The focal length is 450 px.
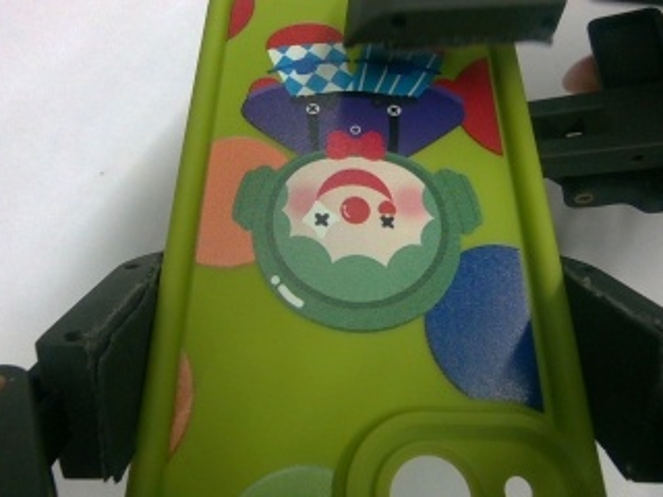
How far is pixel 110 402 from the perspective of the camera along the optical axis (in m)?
0.06

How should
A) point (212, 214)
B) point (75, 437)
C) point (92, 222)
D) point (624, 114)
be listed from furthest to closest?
point (92, 222) > point (624, 114) > point (212, 214) > point (75, 437)

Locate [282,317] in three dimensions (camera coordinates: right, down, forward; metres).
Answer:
(-0.008, 0.011, 0.074)

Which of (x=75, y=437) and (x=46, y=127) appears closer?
(x=75, y=437)

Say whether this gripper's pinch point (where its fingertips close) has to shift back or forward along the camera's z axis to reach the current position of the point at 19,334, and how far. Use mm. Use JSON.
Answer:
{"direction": "forward", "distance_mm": 42}

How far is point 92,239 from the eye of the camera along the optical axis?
0.17 m

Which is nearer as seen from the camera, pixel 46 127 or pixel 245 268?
pixel 245 268

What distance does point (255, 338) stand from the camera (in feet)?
0.24

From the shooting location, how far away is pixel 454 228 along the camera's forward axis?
8.1 centimetres

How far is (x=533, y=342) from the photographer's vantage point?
74 mm

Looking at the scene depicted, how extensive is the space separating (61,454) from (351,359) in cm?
4.3

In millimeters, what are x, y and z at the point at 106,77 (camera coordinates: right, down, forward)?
(-101, -77, 196)

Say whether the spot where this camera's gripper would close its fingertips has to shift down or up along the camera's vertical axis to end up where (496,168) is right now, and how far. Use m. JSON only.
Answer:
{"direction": "up", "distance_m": 0.023}

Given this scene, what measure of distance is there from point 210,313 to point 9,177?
0.510ft

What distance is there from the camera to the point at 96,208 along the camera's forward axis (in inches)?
6.88

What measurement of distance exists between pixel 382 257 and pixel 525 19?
4.9 centimetres

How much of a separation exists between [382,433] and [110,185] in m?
0.16

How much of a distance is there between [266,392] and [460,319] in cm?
3.3

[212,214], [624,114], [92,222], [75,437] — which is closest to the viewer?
[75,437]

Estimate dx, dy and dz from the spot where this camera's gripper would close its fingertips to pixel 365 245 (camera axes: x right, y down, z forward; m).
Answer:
(0.002, -0.008, -0.035)

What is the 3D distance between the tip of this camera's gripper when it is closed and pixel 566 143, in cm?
6.6

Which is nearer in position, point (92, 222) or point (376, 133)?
point (376, 133)

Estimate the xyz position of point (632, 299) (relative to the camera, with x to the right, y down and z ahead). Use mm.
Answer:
(45, 8, 70)

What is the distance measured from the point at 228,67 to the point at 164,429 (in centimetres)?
7.1

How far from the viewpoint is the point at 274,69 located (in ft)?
0.31

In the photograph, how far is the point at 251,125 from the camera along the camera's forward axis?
3.48 inches

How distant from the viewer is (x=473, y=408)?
0.227 ft
